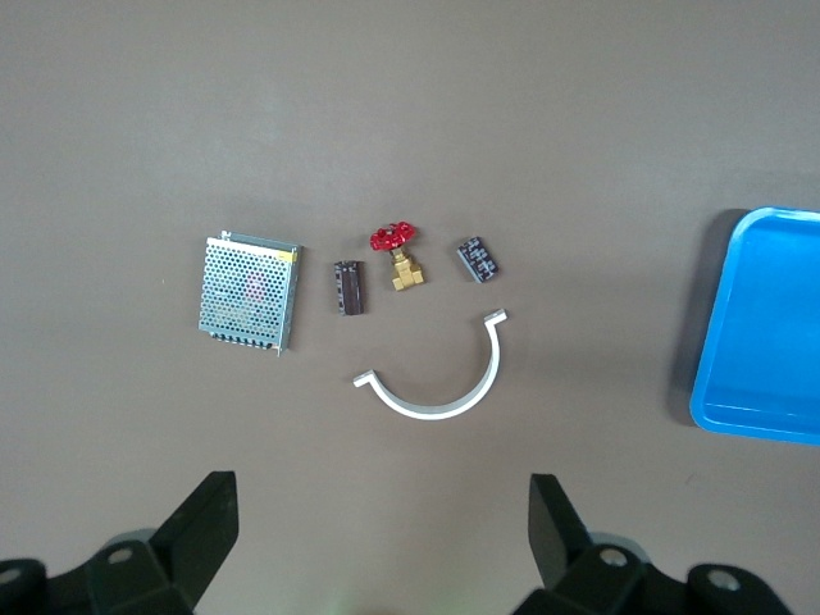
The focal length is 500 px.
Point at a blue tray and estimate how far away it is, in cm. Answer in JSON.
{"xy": [759, 372], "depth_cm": 59.6}
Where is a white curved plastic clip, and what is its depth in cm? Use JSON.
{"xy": [426, 413], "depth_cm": 61.1}
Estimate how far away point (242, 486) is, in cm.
66.2
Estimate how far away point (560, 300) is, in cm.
59.2
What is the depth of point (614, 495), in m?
0.640
